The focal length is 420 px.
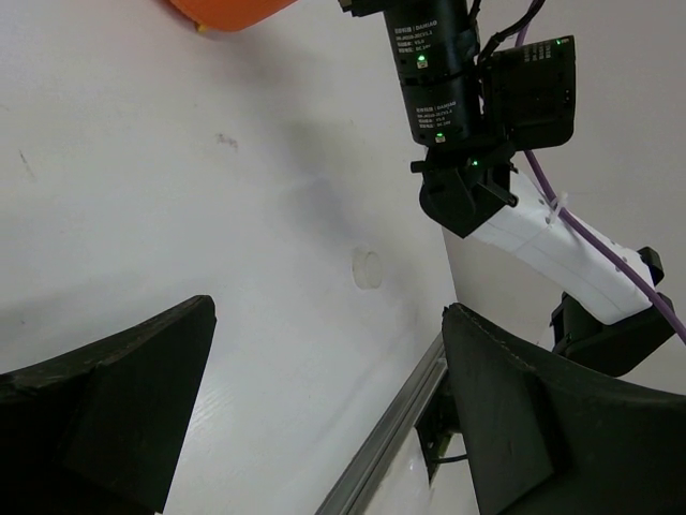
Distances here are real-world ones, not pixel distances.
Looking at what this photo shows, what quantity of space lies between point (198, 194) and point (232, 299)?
96mm

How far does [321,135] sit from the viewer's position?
1.761ft

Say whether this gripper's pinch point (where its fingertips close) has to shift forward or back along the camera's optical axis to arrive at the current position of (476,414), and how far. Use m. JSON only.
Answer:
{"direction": "back", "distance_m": 0.039}

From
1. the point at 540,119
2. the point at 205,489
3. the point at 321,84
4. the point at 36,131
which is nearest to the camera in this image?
the point at 36,131

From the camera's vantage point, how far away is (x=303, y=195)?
1.601 feet

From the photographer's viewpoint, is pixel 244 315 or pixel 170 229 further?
pixel 244 315

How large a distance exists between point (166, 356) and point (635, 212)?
34.66 inches

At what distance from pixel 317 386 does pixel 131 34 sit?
37.0 cm

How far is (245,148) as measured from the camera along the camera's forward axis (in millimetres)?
416

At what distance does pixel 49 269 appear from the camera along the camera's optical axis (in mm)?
254

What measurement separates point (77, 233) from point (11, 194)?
1.61 inches

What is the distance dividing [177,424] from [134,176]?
24.4 cm

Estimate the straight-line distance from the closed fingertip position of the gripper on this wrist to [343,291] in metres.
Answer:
0.385

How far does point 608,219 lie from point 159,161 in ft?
2.592

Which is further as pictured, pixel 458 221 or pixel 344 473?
pixel 344 473

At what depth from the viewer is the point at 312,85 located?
535 millimetres

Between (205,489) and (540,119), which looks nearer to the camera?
(540,119)

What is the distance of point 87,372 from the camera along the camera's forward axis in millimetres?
80

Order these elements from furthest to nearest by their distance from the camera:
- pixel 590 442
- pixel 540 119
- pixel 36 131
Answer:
pixel 540 119, pixel 36 131, pixel 590 442

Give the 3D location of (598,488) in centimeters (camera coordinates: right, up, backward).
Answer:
(3.8, -3.4, -6.3)

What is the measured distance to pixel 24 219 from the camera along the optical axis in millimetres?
246

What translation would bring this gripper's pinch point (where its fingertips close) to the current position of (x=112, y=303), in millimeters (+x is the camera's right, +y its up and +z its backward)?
(-151, -12, -134)

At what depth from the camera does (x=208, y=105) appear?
1.248 feet

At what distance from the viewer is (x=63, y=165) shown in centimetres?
26.9

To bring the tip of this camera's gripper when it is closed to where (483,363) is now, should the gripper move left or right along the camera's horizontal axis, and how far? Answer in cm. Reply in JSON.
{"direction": "right", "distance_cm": 4.1}

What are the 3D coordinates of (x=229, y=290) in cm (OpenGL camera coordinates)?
(-10.1, -2.6, -37.5)

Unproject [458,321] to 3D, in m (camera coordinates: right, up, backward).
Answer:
(0.035, -0.018, -0.128)
